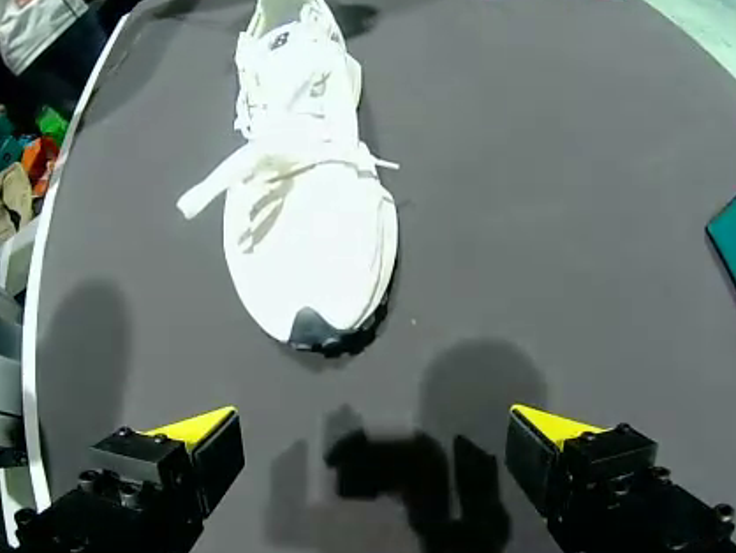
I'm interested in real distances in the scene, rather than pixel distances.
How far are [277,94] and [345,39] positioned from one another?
0.21 m

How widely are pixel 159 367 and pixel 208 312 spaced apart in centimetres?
5.6

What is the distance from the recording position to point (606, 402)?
183mm

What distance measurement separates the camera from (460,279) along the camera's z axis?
0.23 m

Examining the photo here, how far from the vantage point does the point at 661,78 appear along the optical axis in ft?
0.95

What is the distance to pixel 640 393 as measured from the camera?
0.591ft

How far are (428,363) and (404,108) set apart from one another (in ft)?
0.70

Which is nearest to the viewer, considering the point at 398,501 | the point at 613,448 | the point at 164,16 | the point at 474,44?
the point at 613,448

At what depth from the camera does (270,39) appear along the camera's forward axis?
0.23m

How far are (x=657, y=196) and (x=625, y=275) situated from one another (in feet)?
0.30

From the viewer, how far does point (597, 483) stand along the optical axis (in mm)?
59

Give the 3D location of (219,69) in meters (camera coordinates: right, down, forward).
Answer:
(-0.180, -0.249, 0.374)

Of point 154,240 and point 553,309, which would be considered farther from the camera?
point 154,240

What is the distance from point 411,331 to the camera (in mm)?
220

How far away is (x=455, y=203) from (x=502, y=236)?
41 mm

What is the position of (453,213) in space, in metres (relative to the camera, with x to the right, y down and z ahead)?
(0.058, -0.043, 0.248)

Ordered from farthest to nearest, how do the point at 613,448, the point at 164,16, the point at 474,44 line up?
1. the point at 164,16
2. the point at 474,44
3. the point at 613,448

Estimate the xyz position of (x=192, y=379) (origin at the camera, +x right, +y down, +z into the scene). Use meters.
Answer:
(-0.118, 0.069, 0.225)

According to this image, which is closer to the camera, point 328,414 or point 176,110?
point 328,414

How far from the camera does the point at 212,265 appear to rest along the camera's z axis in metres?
0.26

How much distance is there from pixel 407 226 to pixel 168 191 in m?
0.22

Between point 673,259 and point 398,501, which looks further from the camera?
point 673,259

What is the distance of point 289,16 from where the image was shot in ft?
0.73
